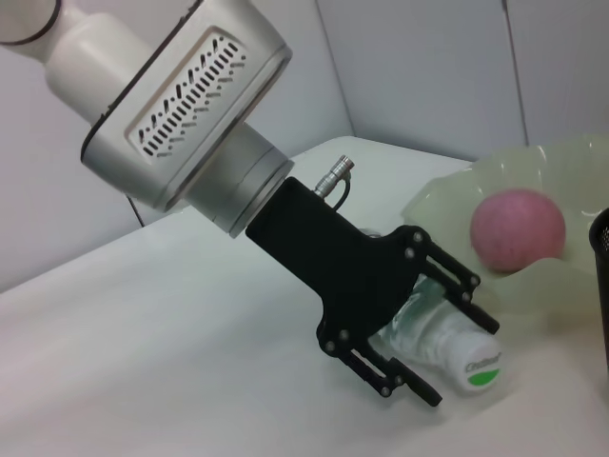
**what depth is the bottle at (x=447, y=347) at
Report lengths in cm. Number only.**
34.8

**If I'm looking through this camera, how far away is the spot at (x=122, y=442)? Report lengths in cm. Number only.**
41.9

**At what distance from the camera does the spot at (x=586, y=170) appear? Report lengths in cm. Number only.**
47.8

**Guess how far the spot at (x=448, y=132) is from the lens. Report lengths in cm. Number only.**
70.0

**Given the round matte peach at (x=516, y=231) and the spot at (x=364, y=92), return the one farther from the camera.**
spot at (x=364, y=92)

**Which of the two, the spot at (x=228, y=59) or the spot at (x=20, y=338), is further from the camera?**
spot at (x=20, y=338)

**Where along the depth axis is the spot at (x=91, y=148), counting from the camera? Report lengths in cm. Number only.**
26.5

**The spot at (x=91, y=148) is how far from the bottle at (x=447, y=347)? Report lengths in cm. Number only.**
22.8

